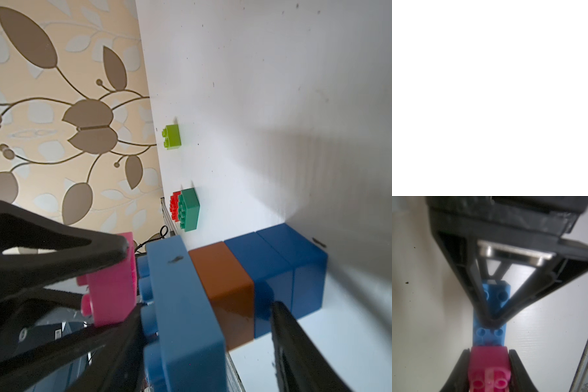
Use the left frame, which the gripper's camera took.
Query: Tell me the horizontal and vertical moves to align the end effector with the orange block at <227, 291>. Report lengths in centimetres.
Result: right 0.8 cm, then up 2.4 cm
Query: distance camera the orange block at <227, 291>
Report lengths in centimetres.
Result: approximately 7.8 cm
